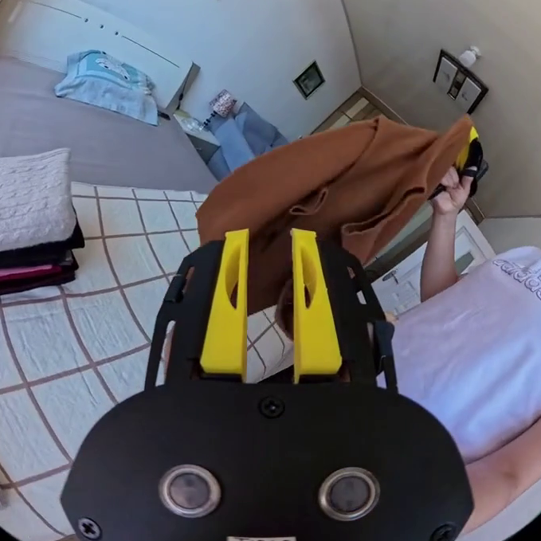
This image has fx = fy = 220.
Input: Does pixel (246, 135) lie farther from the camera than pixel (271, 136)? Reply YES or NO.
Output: NO
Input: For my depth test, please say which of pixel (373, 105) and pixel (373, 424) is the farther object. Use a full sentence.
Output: In this photo, of pixel (373, 105) and pixel (373, 424), the more distant one is pixel (373, 105).
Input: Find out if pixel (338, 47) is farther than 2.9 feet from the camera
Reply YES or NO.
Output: YES
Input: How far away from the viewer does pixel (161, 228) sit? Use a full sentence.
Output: Measured from the camera, pixel (161, 228) is 3 feet away.
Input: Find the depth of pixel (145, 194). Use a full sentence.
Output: The range from the camera to pixel (145, 194) is 3 feet.
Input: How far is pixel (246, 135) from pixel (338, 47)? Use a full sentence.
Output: Pixel (246, 135) and pixel (338, 47) sit about 7 feet from each other.
